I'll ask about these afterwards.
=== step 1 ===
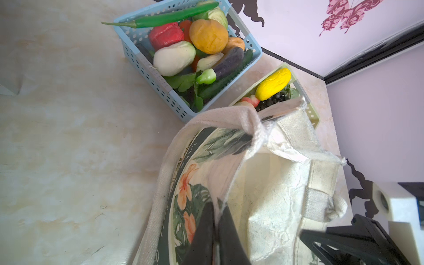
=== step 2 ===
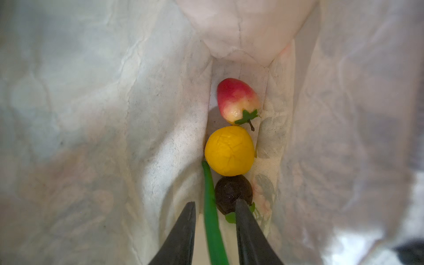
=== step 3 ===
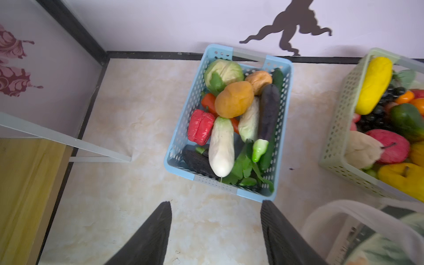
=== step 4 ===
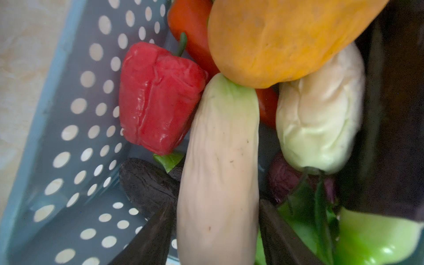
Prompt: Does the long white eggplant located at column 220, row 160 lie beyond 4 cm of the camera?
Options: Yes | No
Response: Yes

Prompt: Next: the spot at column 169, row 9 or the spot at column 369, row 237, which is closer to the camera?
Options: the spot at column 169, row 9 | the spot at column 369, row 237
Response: the spot at column 369, row 237

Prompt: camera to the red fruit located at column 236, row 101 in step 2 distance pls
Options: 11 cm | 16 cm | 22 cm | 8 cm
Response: 16 cm

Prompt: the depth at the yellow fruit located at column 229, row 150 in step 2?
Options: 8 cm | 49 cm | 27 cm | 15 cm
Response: 15 cm

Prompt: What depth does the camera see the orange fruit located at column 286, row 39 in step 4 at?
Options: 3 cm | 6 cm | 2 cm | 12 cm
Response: 6 cm

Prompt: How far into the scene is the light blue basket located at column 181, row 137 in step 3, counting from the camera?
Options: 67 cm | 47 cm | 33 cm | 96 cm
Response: 33 cm

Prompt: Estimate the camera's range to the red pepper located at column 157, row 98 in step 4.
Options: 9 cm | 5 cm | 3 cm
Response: 9 cm

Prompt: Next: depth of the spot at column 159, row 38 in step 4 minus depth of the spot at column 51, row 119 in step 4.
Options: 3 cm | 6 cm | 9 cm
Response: 6 cm

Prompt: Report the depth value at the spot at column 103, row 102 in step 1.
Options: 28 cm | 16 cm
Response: 28 cm

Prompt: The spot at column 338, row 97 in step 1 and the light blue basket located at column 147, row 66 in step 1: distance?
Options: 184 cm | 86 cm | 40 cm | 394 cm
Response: 86 cm

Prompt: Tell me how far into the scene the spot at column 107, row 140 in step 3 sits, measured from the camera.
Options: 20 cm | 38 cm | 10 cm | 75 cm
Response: 38 cm

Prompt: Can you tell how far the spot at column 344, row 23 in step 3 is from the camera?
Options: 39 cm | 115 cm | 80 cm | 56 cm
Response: 39 cm

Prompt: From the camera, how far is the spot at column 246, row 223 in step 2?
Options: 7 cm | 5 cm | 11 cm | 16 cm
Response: 7 cm

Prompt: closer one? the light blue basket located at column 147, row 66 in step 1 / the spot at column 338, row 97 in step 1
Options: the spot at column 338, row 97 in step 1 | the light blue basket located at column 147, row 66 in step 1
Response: the light blue basket located at column 147, row 66 in step 1

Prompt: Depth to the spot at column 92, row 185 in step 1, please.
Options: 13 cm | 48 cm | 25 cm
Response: 25 cm

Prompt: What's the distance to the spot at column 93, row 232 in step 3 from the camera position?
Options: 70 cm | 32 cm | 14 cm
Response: 32 cm

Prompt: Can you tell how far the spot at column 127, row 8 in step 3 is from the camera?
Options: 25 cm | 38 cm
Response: 38 cm

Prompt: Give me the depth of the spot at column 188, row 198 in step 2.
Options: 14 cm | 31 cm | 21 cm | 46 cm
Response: 14 cm

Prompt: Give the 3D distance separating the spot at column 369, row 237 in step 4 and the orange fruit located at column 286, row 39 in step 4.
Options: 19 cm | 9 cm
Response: 9 cm

